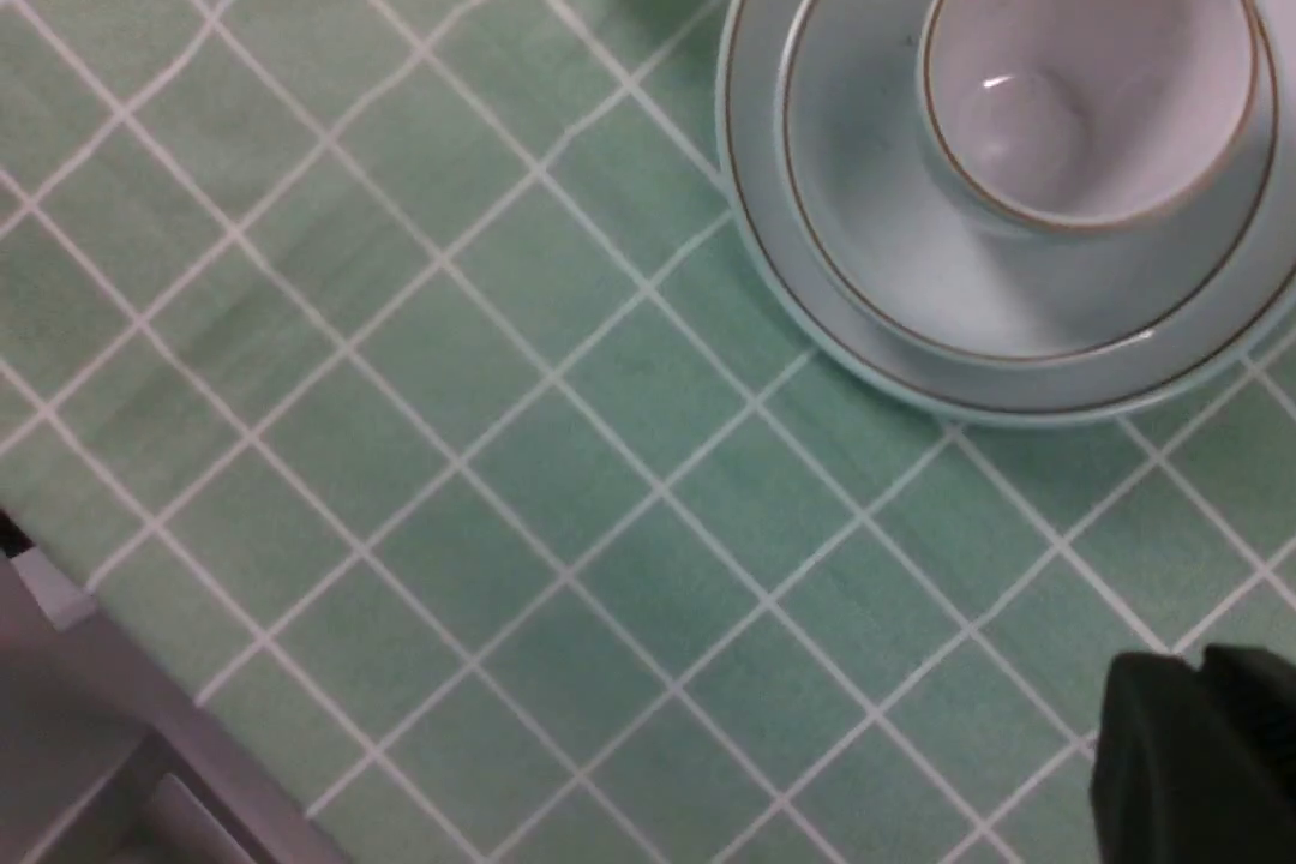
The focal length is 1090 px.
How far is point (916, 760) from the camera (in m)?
0.333
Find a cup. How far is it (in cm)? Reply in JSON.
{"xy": [1085, 94], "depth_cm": 31.7}
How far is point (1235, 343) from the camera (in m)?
0.309
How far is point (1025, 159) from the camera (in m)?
0.320
